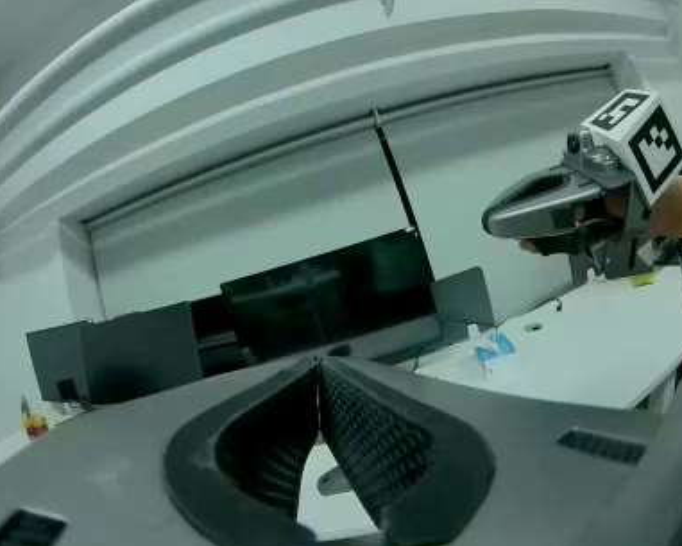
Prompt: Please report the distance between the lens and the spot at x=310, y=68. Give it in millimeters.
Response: Around 900 mm

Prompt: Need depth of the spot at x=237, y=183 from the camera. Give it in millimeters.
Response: Around 1151 mm

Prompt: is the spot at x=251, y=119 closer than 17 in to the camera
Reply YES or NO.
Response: NO

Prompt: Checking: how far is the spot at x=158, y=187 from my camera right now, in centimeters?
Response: Around 110.9 cm

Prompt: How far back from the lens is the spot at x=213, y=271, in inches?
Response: Around 46.4 in

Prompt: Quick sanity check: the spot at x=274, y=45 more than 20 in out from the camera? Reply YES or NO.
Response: YES

